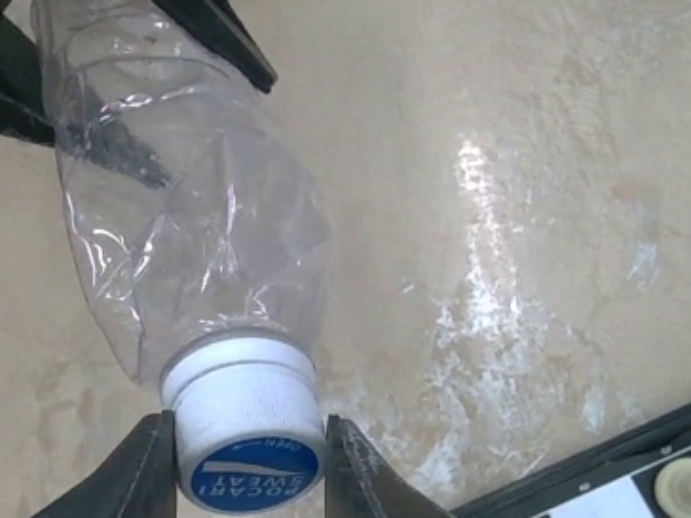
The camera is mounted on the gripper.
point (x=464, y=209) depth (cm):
38.1
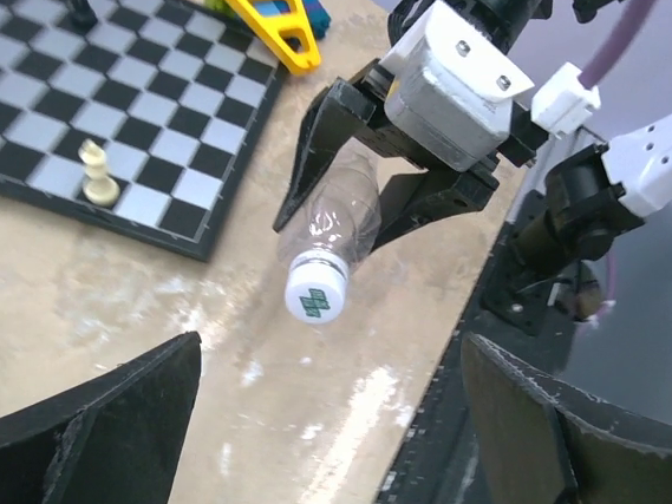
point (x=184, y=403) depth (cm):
13.4
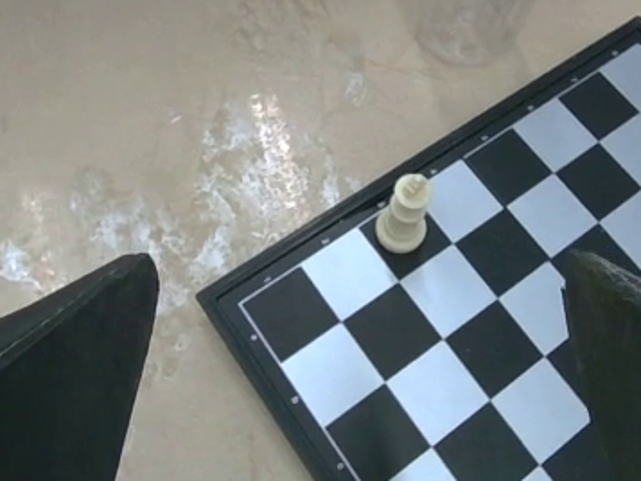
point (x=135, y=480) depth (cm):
34.0
